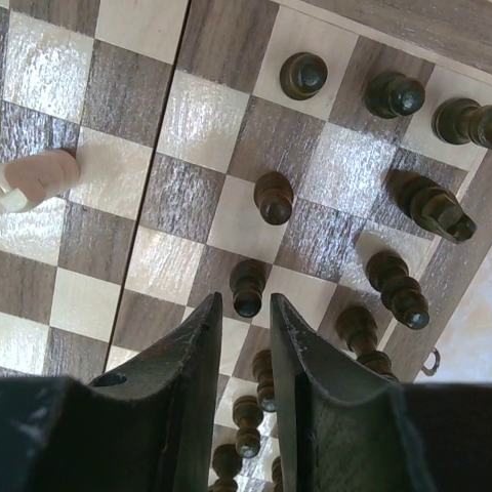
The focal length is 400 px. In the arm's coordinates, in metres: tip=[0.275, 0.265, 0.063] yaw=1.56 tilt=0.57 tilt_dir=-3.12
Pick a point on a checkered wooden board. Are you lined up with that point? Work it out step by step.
Checkered wooden board: pixel (95, 274)
Spot straight below the gripper: (246, 303)
Offset right in the picture ≈ -0.066 m
Offset up in the picture ≈ 0.001 m
Picture right, in the arm's axes = (cos(yaw), sin(yaw)) = (cos(1.56), sin(1.56)) = (0.011, 1.000)
Picture up, in the arm's axes = (-sin(yaw), cos(yaw)) = (-1.000, 0.011)
Move = offset right × picture right + offset up × picture up = -0.066 × (0.011, 1.000) + 0.001 × (-1.000, 0.011) = (-0.002, -0.066) m
Goal = tip + move = (0.275, 0.265) + (-0.002, -0.066) = (0.273, 0.199) m
Length of the move = √((-0.002)² + (-0.066)²) = 0.066 m
Lined up (within 0.02 m)? 0.066 ≥ 0.02, so no
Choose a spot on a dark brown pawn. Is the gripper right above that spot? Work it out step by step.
Dark brown pawn: pixel (248, 414)
Spot straight below the gripper: (246, 303)
Offset right in the picture ≈ 0.001 m
Offset up in the picture ≈ -0.068 m
Picture right, in the arm's axes = (cos(yaw), sin(yaw)) = (cos(1.56), sin(1.56)) = (0.011, 1.000)
Picture up, in the arm's axes = (-sin(yaw), cos(yaw)) = (-1.000, 0.011)
Move = offset right × picture right + offset up × picture up = 0.001 × (0.011, 1.000) + (-0.068) × (-1.000, 0.011) = (0.068, 0.000) m
Goal = tip + move = (0.275, 0.265) + (0.068, 0.000) = (0.343, 0.265) m
Length of the move = √(0.068² + 0.000²) = 0.068 m
Lined up (within 0.02 m)? 0.068 ≥ 0.02, so no
